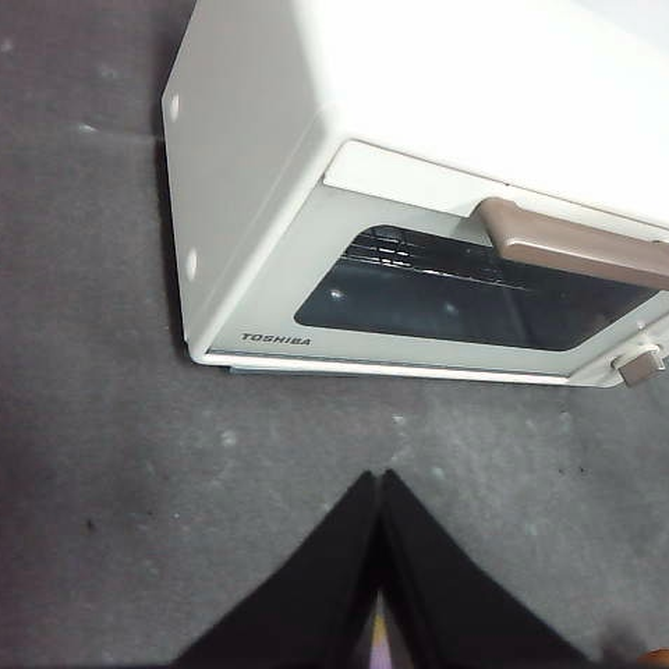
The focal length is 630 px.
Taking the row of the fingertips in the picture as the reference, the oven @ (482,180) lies above it.
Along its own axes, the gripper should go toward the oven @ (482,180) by 0.04 m right and 0.04 m up.
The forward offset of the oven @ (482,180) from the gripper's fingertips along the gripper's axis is 0.16 m.
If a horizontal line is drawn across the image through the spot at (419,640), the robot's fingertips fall above it.
